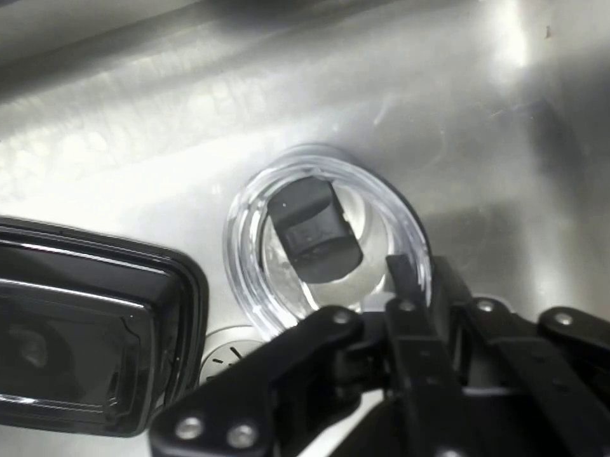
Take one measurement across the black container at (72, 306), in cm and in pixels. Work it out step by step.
True size ≈ 13.6 cm
Edges: (45, 428), (74, 229)
Apparent size = sqrt((74 - 45)^2 + (428 - 229)^2) = 201 px
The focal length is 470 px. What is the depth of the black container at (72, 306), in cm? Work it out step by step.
Distance from the camera = focal length * true size / apparent size = 470 * 13.6 / 201 = 31.8 cm
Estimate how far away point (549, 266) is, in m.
0.34
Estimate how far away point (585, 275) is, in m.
0.34
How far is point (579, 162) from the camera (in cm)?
31.9
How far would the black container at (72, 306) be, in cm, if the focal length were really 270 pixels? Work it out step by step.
Distance from the camera = focal length * true size / apparent size = 270 * 13.6 / 201 = 18.3 cm
